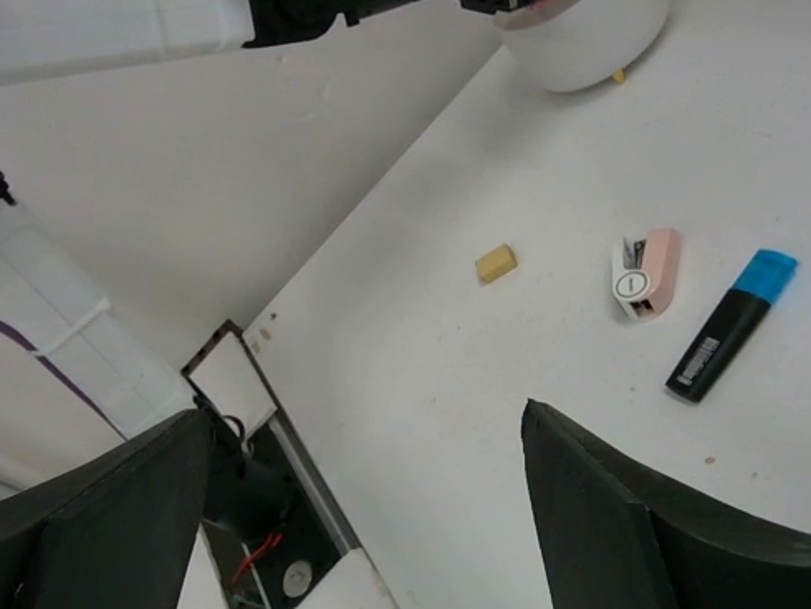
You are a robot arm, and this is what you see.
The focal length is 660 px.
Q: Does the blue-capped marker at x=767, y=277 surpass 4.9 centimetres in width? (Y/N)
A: N
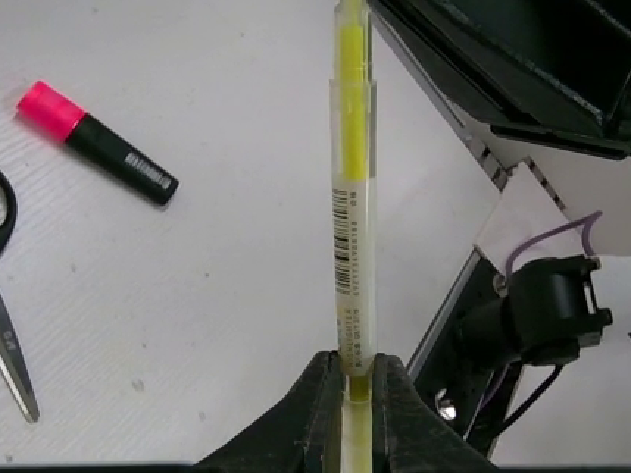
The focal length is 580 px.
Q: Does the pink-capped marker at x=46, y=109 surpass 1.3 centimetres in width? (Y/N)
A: Y
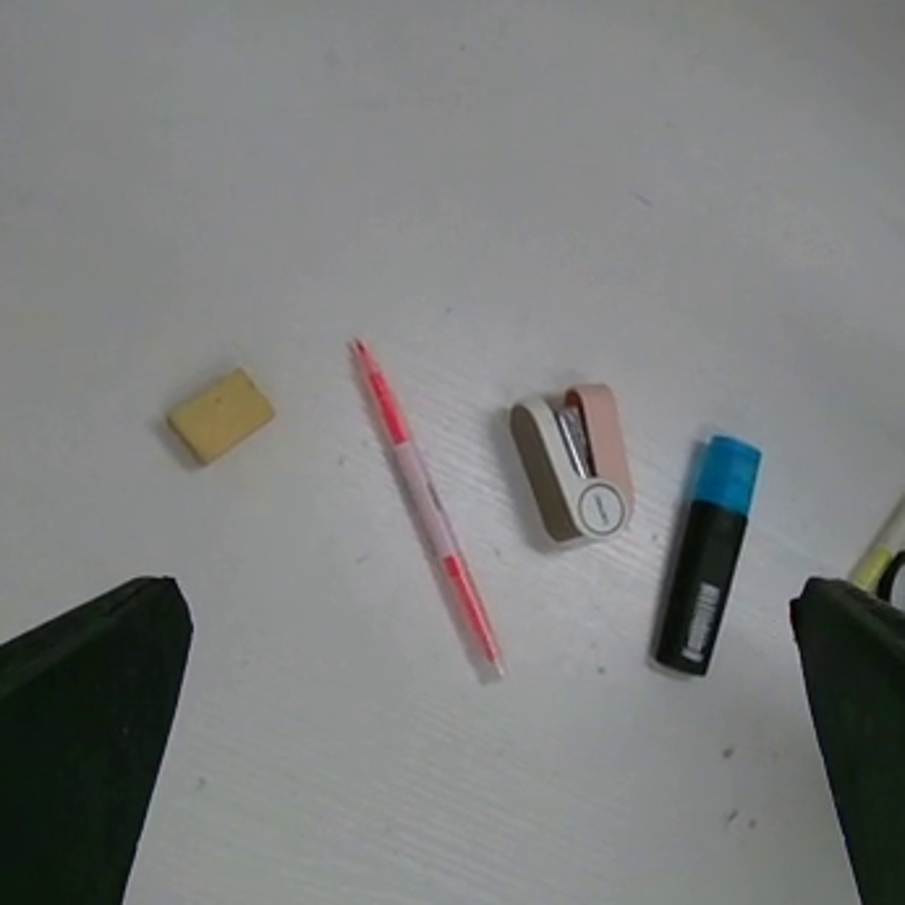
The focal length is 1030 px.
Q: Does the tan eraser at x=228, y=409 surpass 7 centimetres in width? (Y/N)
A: N
